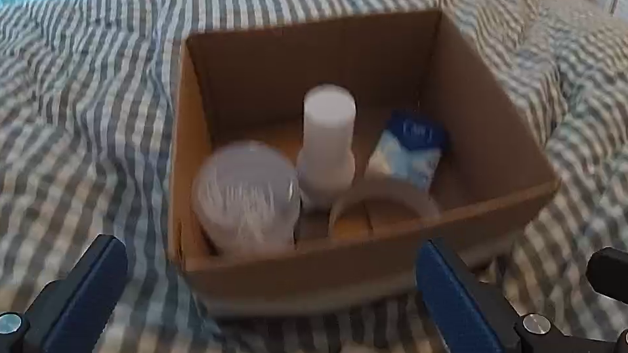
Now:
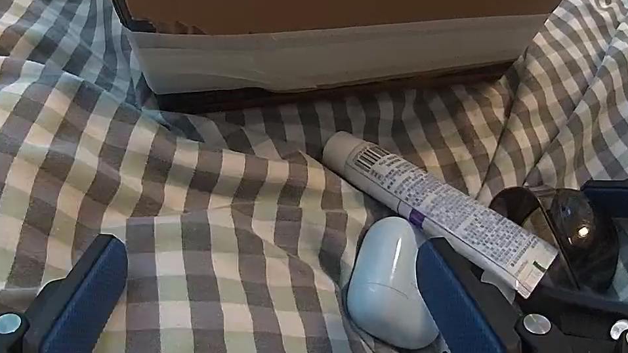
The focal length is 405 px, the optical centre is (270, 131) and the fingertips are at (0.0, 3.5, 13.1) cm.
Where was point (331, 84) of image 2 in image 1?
[348, 306]
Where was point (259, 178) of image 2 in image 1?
out of view
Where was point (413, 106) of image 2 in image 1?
[415, 301]
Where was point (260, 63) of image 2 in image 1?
[296, 304]
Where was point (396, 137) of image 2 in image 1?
[400, 330]
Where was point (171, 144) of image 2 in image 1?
out of view
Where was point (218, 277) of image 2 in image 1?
out of view
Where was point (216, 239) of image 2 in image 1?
out of view
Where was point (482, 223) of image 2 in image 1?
out of view
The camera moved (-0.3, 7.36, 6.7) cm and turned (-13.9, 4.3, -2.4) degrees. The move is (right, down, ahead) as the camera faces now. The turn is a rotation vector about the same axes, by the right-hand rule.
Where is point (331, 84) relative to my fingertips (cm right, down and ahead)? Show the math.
Match in image 1: (348, 306)
Lens distortion: too large to triangulate
Depth by eye ~ 19.4 cm
Right of the camera = (x - centre x) * depth / focal length = (331 - 270) * 19.4 / 405 = 2.9 cm
Down from the camera = (y - centre y) * depth / focal length = (84 - 131) * 19.4 / 405 = -2.3 cm
From the fingertips = (right, down, depth) - fingertips = (2.9, -2.3, 19.4) - (0.0, 3.5, 13.1) = (2.9, -5.8, 6.3) cm
Between the fingers? no
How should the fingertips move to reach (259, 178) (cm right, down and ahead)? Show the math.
Match in image 1: out of view, so can't triangulate
Depth by eye ~ 16.1 cm
Right of the camera = (x - centre x) * depth / focal length = (259 - 270) * 16.1 / 405 = -0.4 cm
Down from the camera = (y - centre y) * depth / focal length = (178 - 131) * 16.1 / 405 = 1.9 cm
From the fingertips = (right, down, depth) - fingertips = (-0.4, 1.9, 16.1) - (0.0, 3.5, 13.1) = (-0.4, -1.6, 3.0) cm
Between the fingers? no
